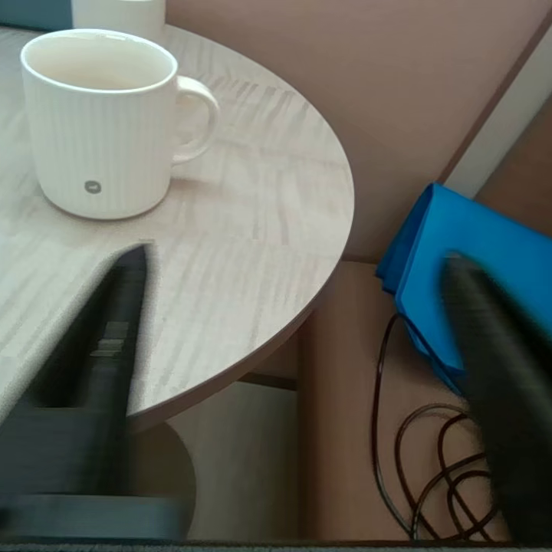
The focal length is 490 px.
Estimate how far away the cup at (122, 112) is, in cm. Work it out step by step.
True size ≈ 11.5 cm
Opposite edges: (114, 31), (133, 214)
Size in the image = √((133 - 114)² + (214 - 31)²) = 184 px
Depth = focal length · true size / size in the image = 490 · 11.5 / 184 = 30.6 cm
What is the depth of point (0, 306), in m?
0.27
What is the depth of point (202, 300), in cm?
30.2
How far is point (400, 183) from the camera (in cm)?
76.8
